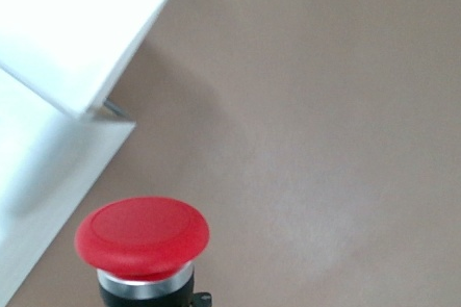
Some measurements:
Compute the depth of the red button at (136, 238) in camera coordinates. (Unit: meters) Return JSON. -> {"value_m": 0.114}
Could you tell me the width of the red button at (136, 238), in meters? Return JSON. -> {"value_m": 0.039}
